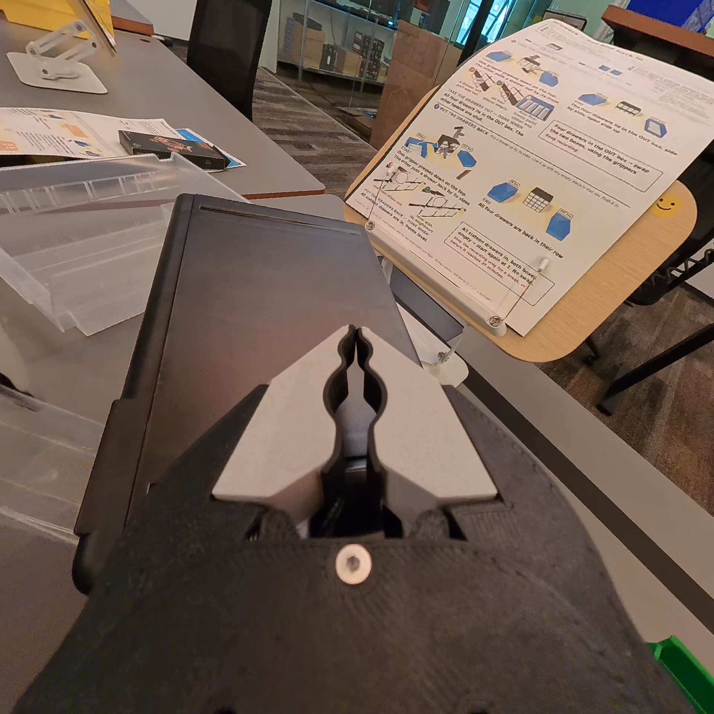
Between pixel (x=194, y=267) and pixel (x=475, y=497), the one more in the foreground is pixel (x=475, y=497).
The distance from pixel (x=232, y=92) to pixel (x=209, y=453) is 65.4 inches.
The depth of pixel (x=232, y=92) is 48.1 inches.
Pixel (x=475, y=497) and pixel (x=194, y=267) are 7.9 inches apart.
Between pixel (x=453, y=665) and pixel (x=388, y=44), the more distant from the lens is pixel (x=388, y=44).
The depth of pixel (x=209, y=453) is 2.9 inches.
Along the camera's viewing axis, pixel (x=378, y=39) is 174.9 inches out.
